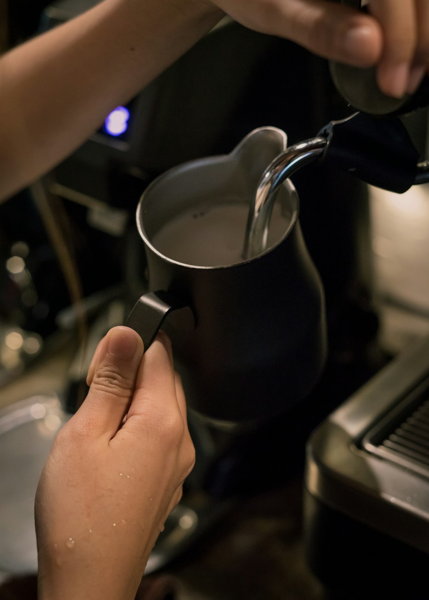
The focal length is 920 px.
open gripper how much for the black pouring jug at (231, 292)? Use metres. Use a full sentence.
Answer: To grasp the black pouring jug at (231, 292), the gripper must open about 0.087 metres.
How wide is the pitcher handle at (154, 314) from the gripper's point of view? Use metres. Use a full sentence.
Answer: The width across the pitcher handle at (154, 314) works out to 0.016 metres.
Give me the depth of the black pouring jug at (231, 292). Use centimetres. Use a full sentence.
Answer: From the lens, the black pouring jug at (231, 292) is about 40.7 centimetres away.
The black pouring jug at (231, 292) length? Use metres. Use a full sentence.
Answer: Lengthwise, the black pouring jug at (231, 292) comes in at around 0.124 metres.
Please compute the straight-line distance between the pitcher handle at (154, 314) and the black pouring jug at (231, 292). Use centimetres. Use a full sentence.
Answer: Between the pitcher handle at (154, 314) and the black pouring jug at (231, 292), the distance is 3.6 centimetres.
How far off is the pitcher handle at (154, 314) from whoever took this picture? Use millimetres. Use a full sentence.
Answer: From the lens, the pitcher handle at (154, 314) is about 408 millimetres away.
